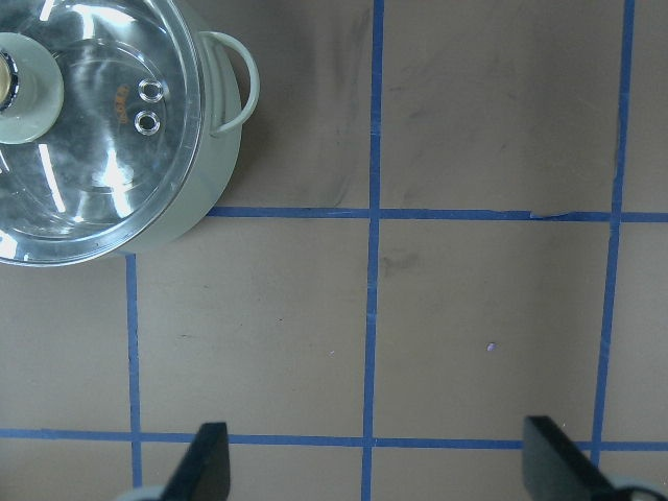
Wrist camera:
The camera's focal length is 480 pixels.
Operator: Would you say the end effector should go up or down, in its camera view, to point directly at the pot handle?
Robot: up
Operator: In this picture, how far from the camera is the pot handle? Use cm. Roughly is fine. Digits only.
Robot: 34
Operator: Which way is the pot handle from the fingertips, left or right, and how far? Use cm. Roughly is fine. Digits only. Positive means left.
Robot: +9
